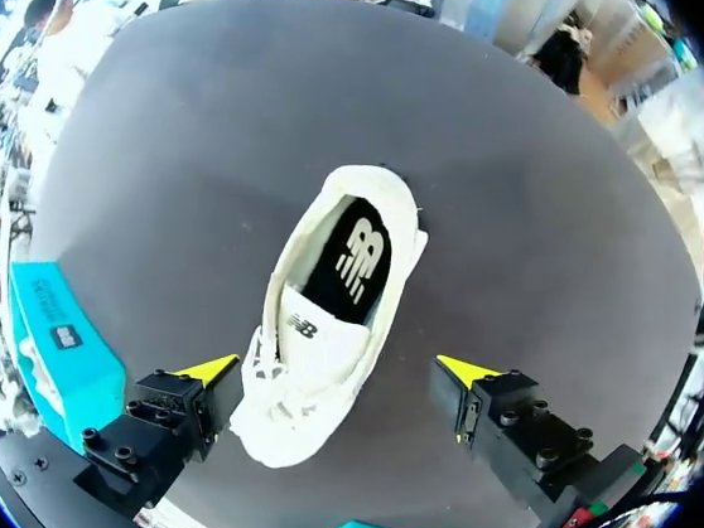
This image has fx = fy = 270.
<question>Is it the case that pixel x=239, y=374 lies farther from the camera than pixel x=216, y=165? (Y/N)</question>
<answer>N.</answer>
<question>Is it the case that pixel x=163, y=315 lies farther from the camera than pixel x=491, y=172? (Y/N)</question>
<answer>Y.</answer>
<question>Is it the case that pixel x=312, y=335 lies farther from the camera than pixel x=183, y=197? (Y/N)</question>
<answer>N.</answer>
<question>From this vantage point, how far off is pixel x=348, y=280?</question>
<answer>202 mm.</answer>
<question>Next, the distance between pixel x=348, y=280 and pixel x=491, y=172.</question>
<answer>176 mm.</answer>
